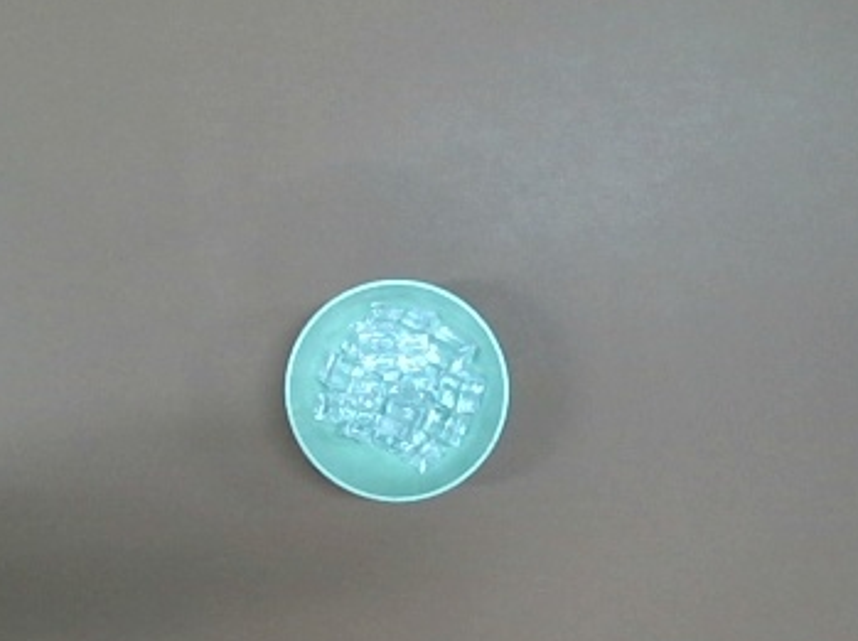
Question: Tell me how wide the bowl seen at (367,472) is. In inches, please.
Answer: 5.3 inches

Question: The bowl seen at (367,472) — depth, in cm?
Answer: 59.6 centimeters

